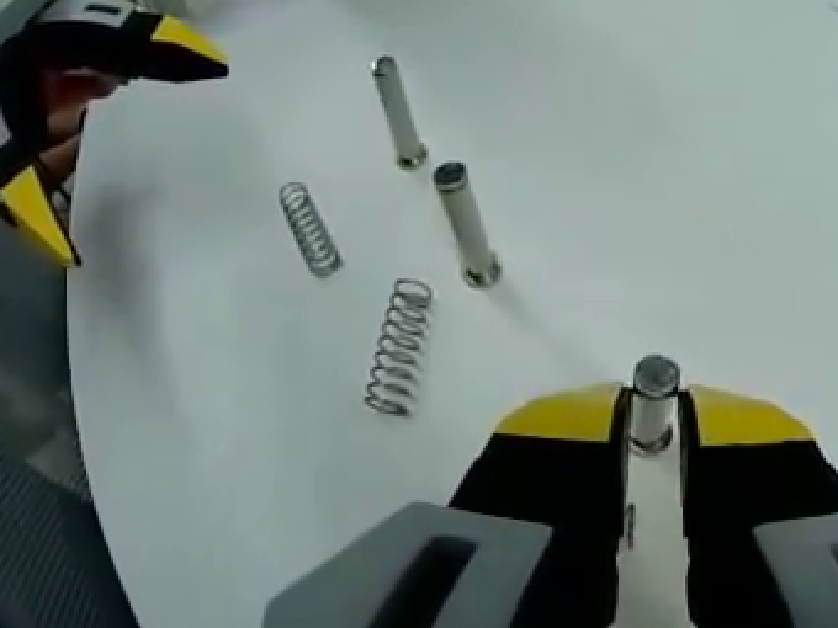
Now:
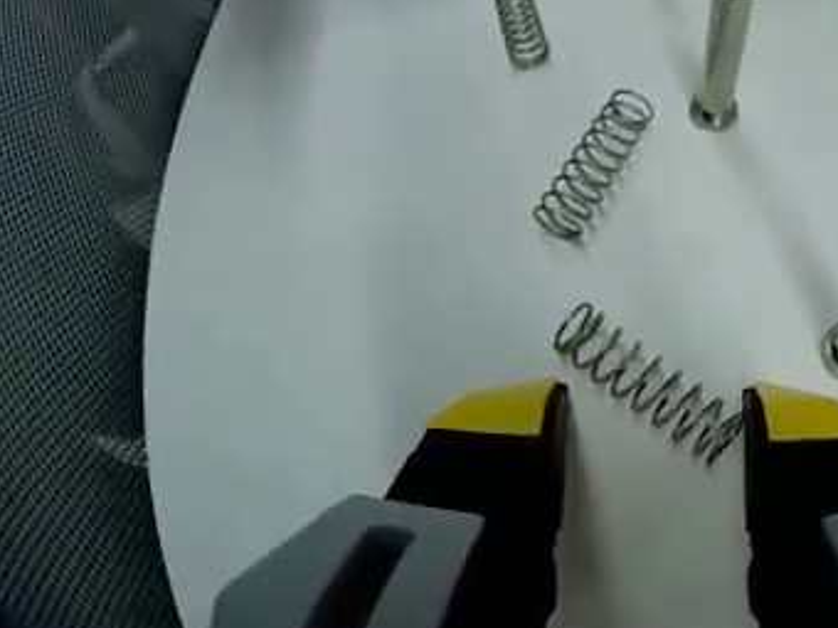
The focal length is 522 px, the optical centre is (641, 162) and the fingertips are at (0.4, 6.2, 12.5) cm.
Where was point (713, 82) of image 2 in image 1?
[469, 252]
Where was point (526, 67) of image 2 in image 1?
[325, 274]
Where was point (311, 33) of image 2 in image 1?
[151, 277]
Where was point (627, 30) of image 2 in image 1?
[398, 213]
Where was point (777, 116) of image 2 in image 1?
[538, 257]
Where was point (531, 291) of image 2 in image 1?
[383, 462]
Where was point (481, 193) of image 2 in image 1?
[321, 394]
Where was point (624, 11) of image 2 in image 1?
[393, 194]
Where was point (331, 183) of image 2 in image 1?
[208, 412]
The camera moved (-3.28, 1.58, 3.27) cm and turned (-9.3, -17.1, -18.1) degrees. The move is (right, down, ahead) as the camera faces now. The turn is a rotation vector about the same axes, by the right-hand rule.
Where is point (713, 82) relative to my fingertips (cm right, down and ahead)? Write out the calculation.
Match in image 1: (469, 252)
Lens distortion: too large to triangulate
Depth by eye ≈ 16.5 cm
Right of the camera = (x − centre x) × depth / focal length = (713 − 641) × 16.5 / 522 = 2.3 cm
Down from the camera = (y − centre y) × depth / focal length = (82 − 162) × 16.5 / 522 = -2.5 cm
From the fingertips = (right, down, depth) − fingertips = (2.3, -2.5, 16.5) − (0.4, 6.2, 12.5) = (1.9, -8.7, 4.0) cm
Between the fingers? no
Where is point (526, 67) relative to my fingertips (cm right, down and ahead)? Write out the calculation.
Match in image 1: (325, 274)
Lens distortion: too large to triangulate
Depth by eye ≈ 19.4 cm
Right of the camera = (x − centre x) × depth / focal length = (526 − 641) × 19.4 / 522 = -4.3 cm
Down from the camera = (y − centre y) × depth / focal length = (67 − 162) × 19.4 / 522 = -3.5 cm
From the fingertips = (right, down, depth) − fingertips = (-4.3, -3.5, 19.4) − (0.4, 6.2, 12.5) = (-4.7, -9.7, 6.9) cm
Between the fingers? no
